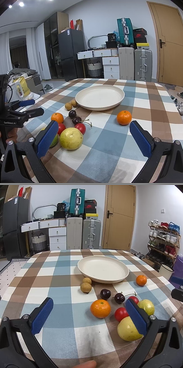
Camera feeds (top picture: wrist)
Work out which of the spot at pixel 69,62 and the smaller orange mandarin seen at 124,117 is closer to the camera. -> smaller orange mandarin seen at 124,117
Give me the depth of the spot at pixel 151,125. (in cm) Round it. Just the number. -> 20
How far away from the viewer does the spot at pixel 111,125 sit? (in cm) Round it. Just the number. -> 24
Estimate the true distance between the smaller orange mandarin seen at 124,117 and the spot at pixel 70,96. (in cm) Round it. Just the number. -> 31
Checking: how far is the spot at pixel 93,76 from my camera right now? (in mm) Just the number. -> 2165
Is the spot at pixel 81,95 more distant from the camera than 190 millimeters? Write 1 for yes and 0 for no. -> 1
